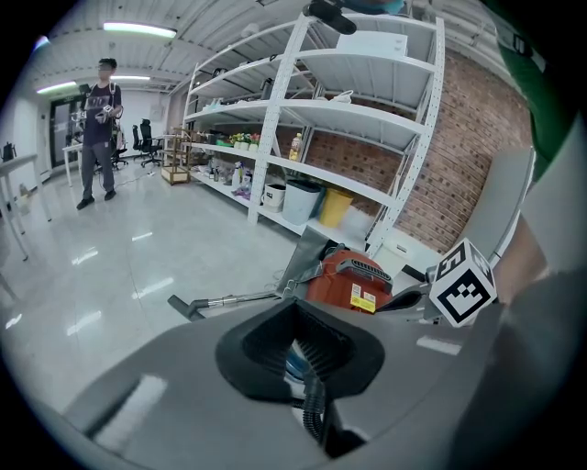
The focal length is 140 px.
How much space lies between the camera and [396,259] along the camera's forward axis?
0.672 m

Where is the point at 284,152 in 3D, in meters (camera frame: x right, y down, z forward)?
(-0.100, -0.971, 1.563)

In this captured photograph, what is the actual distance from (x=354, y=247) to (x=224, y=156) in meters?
2.462

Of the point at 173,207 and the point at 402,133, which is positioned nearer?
the point at 402,133

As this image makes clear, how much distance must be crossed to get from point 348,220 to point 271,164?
1.143m

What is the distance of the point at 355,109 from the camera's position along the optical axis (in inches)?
22.16

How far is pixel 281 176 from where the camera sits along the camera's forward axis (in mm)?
1633

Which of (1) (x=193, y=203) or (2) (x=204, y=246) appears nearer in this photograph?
(2) (x=204, y=246)

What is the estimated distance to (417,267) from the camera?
1.158 metres

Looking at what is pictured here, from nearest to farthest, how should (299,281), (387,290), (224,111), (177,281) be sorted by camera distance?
(387,290)
(299,281)
(177,281)
(224,111)

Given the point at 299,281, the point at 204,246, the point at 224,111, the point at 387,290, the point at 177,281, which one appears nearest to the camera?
the point at 387,290

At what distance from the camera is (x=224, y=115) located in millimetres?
1264

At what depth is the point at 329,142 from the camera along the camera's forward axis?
1.269m

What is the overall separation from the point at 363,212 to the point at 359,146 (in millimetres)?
659

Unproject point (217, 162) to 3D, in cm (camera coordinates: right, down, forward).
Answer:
(-134.8, -125.3, 215.2)

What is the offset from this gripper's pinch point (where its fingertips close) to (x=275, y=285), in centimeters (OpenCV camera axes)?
(-10.6, 25.3, 63.7)

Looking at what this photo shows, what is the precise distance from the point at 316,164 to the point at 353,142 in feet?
1.462

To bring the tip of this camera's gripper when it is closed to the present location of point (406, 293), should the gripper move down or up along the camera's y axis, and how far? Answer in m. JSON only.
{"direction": "down", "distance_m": 0.056}

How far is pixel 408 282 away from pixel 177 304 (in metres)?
1.747

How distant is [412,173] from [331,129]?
95.9 cm

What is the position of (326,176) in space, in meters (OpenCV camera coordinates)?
(0.203, -0.330, 0.782)

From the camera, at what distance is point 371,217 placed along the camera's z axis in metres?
1.270

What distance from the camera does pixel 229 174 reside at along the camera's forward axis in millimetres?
1594

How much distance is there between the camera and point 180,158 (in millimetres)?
1792

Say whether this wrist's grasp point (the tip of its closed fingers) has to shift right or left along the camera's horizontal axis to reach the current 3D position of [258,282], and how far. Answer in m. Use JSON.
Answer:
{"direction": "left", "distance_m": 0.203}

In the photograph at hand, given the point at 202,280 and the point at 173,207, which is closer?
the point at 202,280

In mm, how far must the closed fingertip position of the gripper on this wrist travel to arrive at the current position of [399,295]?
223
